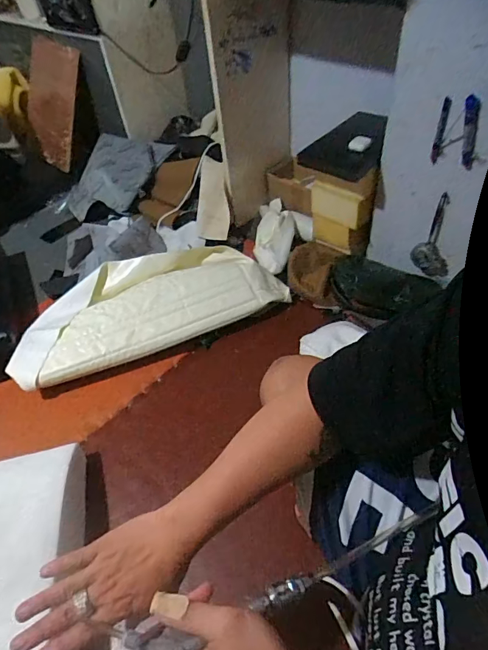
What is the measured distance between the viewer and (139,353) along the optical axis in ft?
3.390

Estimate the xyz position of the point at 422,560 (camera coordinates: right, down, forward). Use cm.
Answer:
(16.7, 22.0, 40.1)

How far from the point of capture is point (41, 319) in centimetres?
107.8

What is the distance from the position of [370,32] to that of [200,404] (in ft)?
3.294

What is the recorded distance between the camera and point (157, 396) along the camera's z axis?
1.023 metres

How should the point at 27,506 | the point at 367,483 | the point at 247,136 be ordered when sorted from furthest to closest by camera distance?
the point at 247,136
the point at 27,506
the point at 367,483

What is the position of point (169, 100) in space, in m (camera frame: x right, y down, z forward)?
(-0.261, -0.786, 1.483)

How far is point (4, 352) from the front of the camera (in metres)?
1.034

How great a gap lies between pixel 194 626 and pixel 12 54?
2338mm

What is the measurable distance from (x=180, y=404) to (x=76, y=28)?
1.380 m

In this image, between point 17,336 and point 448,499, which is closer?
point 448,499

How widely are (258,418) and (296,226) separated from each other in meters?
0.973

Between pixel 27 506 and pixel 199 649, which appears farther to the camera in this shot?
pixel 27 506

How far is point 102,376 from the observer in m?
1.047

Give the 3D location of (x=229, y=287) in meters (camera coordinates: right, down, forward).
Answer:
(-0.038, -0.100, 1.136)

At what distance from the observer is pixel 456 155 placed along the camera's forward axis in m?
0.948

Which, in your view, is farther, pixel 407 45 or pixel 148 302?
pixel 148 302

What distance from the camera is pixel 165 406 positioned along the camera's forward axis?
3.315ft

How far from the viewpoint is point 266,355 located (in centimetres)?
110.4

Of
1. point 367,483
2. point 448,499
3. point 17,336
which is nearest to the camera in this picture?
point 448,499

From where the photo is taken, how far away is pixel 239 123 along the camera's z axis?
1.335 metres

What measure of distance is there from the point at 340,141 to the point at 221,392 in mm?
699

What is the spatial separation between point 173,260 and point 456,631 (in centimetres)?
107.1
